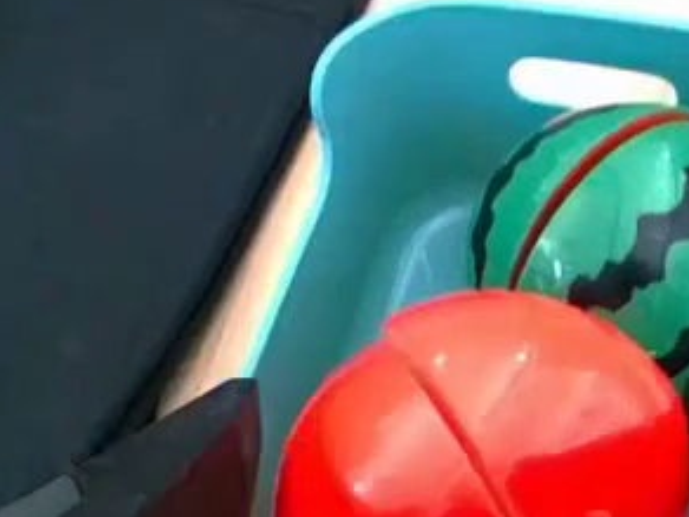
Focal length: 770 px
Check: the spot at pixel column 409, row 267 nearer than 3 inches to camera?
No
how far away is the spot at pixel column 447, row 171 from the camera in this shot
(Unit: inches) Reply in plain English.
Measured from the camera, the spot at pixel column 447, row 171 is 7.2 inches away.
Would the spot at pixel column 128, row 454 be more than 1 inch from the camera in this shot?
Yes
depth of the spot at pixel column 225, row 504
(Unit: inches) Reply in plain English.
The z-distance from the camera to the spot at pixel column 225, row 504 is 3.5 inches.
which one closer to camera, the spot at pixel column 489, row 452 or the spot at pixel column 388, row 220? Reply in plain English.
Looking at the spot at pixel column 489, row 452 and the spot at pixel column 388, row 220, what sits nearer the lens is the spot at pixel column 489, row 452.
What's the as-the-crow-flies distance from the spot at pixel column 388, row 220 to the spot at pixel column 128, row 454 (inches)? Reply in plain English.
Straight-line distance, the spot at pixel column 388, row 220 to the spot at pixel column 128, row 454: 4.4 inches.
